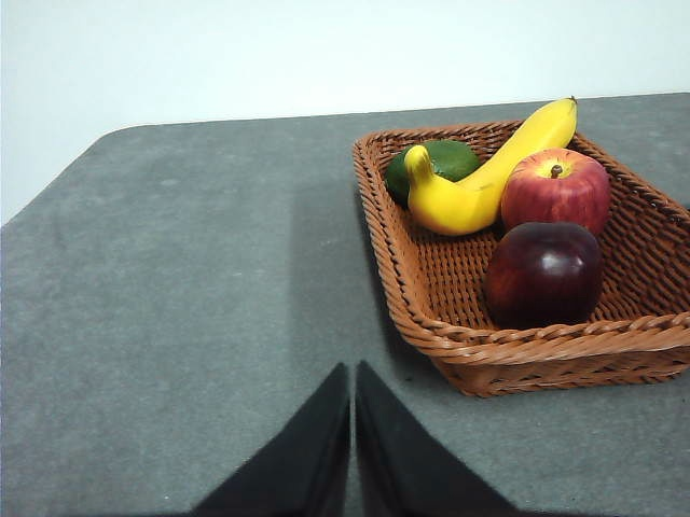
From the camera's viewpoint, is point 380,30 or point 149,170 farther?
point 380,30

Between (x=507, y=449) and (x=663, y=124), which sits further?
(x=663, y=124)

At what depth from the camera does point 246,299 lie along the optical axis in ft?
1.130

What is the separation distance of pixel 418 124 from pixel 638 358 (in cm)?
48.2

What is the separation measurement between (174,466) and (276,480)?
0.626 ft

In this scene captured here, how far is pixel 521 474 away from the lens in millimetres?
227

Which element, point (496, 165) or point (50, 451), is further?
point (496, 165)

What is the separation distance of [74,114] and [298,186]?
0.386 m

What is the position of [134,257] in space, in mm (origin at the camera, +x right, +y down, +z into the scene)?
(-177, -1, 396)

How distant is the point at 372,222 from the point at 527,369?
0.126 m

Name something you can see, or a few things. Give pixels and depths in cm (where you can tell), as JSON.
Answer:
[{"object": "apple", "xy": [555, 191], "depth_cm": 31.3}, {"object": "wicker basket", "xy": [431, 312]}]

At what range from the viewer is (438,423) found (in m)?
0.251

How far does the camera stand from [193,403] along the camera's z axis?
268mm

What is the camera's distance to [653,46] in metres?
0.694

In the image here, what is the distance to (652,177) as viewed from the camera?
491 millimetres

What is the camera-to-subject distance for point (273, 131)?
25.89 inches

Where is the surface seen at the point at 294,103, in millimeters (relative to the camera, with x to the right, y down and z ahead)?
(-82, -220, 693)

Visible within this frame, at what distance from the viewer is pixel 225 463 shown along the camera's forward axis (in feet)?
0.775
